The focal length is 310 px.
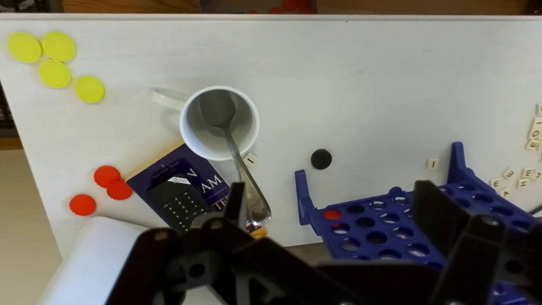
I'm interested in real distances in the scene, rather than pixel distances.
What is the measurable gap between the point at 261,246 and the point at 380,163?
435mm

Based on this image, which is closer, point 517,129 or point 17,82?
point 17,82

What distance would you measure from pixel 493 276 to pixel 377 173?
430 mm

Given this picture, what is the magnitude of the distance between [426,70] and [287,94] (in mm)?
205

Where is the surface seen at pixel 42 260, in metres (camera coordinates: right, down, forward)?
(-0.408, 0.187, 0.551)

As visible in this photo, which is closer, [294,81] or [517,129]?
[294,81]

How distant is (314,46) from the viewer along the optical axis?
40.8 centimetres

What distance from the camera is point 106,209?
435mm

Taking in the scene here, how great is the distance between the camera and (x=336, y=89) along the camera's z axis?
0.43m

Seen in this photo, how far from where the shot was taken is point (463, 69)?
0.46 metres

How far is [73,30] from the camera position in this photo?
1.173 ft

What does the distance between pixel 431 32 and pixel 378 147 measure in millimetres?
175

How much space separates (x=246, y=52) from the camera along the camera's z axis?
396 millimetres

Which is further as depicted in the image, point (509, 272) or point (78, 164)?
point (78, 164)

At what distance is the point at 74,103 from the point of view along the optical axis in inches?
15.16

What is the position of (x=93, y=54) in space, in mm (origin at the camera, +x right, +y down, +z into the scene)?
(-212, -118, 369)

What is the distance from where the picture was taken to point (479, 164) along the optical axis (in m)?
0.53

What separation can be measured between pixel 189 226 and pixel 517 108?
534 mm

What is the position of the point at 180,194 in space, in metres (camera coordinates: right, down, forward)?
(-0.116, 0.050, 0.391)

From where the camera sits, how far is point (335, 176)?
488 mm

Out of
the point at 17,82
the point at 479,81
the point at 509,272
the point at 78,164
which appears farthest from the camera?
the point at 479,81

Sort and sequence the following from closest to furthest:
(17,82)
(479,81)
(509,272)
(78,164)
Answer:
(509,272), (17,82), (78,164), (479,81)

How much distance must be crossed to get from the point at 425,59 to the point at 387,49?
6.1 centimetres
